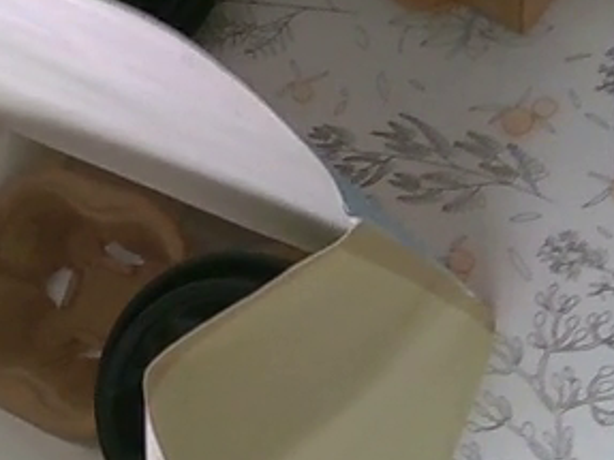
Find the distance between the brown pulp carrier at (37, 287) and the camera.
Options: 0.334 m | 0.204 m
0.334 m
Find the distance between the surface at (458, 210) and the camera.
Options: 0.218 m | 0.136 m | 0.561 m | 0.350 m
0.350 m
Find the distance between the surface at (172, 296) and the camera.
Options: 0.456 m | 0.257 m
0.257 m
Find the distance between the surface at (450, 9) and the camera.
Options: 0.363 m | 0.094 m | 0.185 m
0.363 m
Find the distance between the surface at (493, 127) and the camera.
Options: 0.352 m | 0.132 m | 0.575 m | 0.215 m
0.352 m
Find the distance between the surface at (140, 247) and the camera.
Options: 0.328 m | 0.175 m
0.328 m
